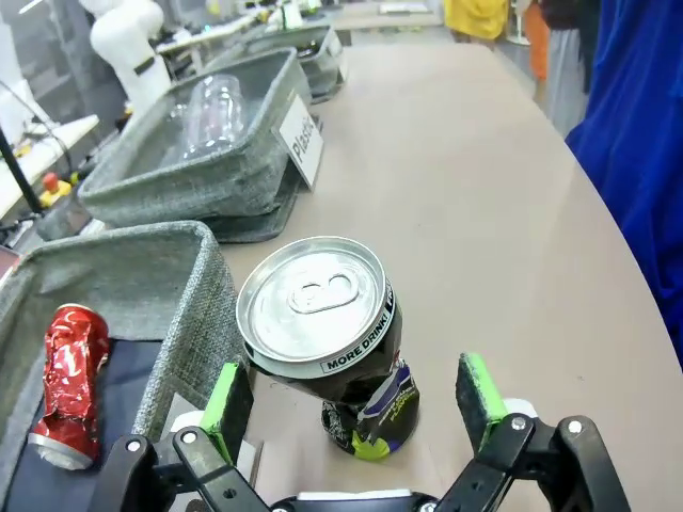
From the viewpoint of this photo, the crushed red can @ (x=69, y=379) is 22.1 cm away.
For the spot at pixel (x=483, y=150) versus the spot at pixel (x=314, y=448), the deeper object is the spot at pixel (x=483, y=150).
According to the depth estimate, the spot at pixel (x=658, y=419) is 18.1 cm from the camera.
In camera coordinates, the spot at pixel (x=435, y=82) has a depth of 63.0 cm.
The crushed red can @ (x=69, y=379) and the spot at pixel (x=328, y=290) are 22.2 cm apart.
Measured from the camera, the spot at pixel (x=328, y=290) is 13.4 cm away.
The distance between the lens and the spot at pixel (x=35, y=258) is 27.3 cm.
